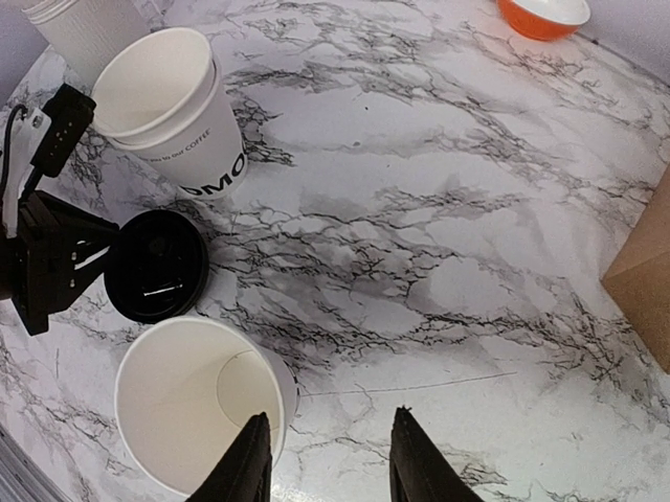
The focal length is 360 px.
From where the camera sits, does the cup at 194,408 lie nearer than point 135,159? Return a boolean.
true
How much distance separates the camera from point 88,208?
312 mm
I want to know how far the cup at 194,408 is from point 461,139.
295 mm
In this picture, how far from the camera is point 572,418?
214 mm
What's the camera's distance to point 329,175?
291 mm
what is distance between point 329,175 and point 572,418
280 mm
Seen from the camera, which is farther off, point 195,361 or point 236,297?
point 236,297
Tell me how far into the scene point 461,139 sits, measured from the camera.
290 mm
